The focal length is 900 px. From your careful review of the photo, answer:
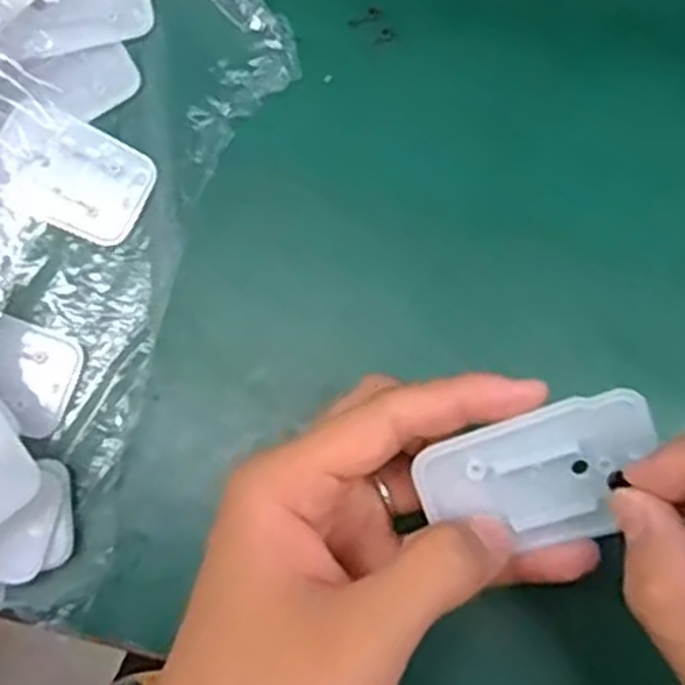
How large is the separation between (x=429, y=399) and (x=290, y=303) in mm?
139

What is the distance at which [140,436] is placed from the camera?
0.38 meters

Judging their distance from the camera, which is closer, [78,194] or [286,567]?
[286,567]

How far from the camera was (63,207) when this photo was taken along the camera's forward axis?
39.0 centimetres

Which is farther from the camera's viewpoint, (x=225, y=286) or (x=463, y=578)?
(x=225, y=286)

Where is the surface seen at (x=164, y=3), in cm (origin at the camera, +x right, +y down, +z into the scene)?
(-8.1, -15.4, 40.4)

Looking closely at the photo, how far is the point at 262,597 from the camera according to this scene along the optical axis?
0.819 feet

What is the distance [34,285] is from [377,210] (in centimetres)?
15.0

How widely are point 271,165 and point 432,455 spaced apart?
17.3 cm

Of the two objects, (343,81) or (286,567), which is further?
(343,81)

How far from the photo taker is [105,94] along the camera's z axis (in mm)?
397

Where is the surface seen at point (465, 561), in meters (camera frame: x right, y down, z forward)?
(0.032, 0.057, 0.240)

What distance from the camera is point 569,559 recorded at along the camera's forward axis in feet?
0.88

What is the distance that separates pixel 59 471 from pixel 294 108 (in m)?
0.18

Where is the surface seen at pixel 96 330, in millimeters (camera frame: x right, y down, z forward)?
(-103, -6, 384)

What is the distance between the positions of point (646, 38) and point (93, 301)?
263mm

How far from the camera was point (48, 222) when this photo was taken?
0.39 metres

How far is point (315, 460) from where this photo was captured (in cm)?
26.0

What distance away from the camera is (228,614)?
254 millimetres

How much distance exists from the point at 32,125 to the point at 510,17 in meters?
0.21

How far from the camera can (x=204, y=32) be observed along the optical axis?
39.6 centimetres
